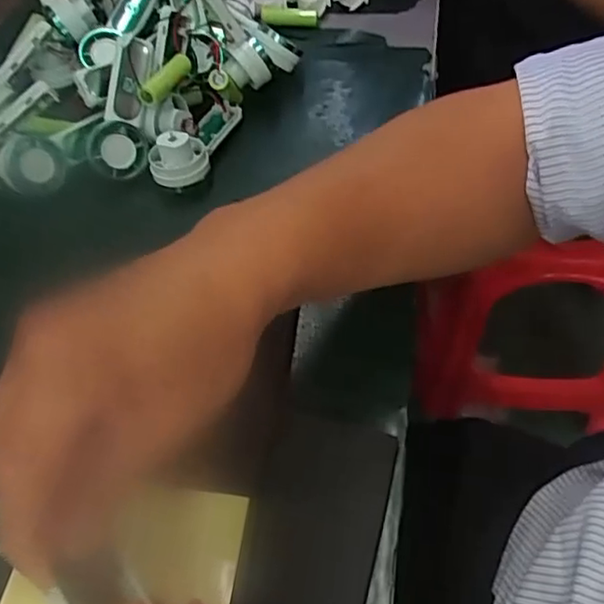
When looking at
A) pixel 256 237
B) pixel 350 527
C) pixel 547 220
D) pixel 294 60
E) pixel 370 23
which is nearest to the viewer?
pixel 256 237

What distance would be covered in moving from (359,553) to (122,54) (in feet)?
1.112

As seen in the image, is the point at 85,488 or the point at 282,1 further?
the point at 282,1

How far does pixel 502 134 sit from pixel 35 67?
0.378 meters

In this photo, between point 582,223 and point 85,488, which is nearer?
point 85,488

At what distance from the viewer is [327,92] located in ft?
1.588

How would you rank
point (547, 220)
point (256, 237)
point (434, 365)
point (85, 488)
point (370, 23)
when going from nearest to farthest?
point (85, 488) < point (256, 237) < point (547, 220) < point (370, 23) < point (434, 365)

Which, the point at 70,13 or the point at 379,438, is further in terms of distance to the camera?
the point at 70,13

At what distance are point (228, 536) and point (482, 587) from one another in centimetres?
38.7

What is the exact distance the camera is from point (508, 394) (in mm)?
1005

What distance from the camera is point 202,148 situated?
427mm

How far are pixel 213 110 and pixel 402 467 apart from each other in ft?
0.961

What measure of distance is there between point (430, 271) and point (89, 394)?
18.7cm

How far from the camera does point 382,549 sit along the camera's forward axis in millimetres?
280

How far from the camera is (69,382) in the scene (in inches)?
8.01

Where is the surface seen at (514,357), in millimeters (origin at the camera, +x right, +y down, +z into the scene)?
(402, 105, 1175)

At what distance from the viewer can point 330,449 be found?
0.307m

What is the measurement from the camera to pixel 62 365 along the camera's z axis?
0.669ft

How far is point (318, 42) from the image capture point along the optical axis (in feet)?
1.697

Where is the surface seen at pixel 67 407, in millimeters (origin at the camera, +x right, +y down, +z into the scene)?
(-77, 35, 203)

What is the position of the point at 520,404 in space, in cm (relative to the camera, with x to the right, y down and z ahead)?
(35.8, 16.8, 101.4)

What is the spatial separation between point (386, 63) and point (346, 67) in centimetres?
3.4

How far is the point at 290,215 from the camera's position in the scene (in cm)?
25.2
